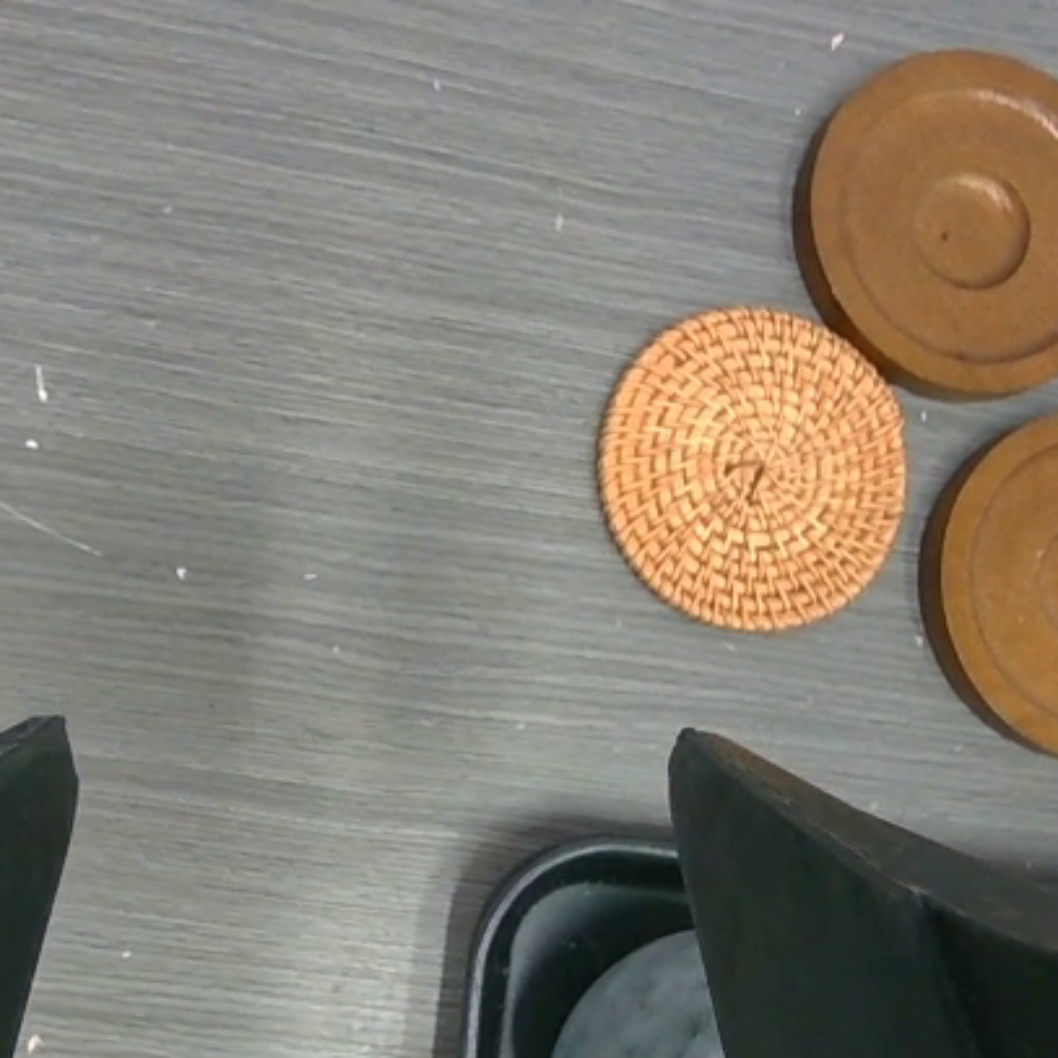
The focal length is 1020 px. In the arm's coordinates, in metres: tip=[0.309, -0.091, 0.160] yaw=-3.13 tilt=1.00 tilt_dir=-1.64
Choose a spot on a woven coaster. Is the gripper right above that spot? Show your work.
Woven coaster: pixel (752, 443)
Spot straight below the gripper: (310, 743)
Error right in the image ≈ 0.130 m
Error up in the image ≈ 0.090 m
Image right, in the arm's axes = (cos(yaw), sin(yaw)) = (cos(-3.13), sin(-3.13)) = (-1.000, -0.012)
Image up, in the arm's axes = (-sin(yaw), cos(yaw)) = (0.012, -1.000)
Move = error right · image right + error up · image up = 0.130 · (-1.000, -0.012) + 0.090 · (0.012, -1.000) = (-0.129, -0.092) m
New position = tip + move = (0.309, -0.091) + (-0.129, -0.092) = (0.180, -0.183) m
Distance to move = √((-0.129)² + (-0.092)²) = 0.158 m
Lined up (within 0.02 m)? 0.158 ≥ 0.02, so no
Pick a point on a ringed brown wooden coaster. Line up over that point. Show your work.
Ringed brown wooden coaster: pixel (965, 209)
Spot straight below the gripper: (310, 743)
Error right in the image ≈ 0.201 m
Error up in the image ≈ 0.169 m
Image right, in the arm's axes = (cos(yaw), sin(yaw)) = (cos(-3.13), sin(-3.13)) = (-1.000, -0.012)
Image up, in the arm's axes = (-sin(yaw), cos(yaw)) = (0.012, -1.000)
Move = error right · image right + error up · image up = 0.201 · (-1.000, -0.012) + 0.169 · (0.012, -1.000) = (-0.199, -0.171) m
New position = tip + move = (0.309, -0.091) + (-0.199, -0.171) = (0.110, -0.262) m
Distance to move = √((-0.199)² + (-0.171)²) = 0.262 m
Already lined up (within 0.02 m)? 0.262 ≥ 0.02, so no
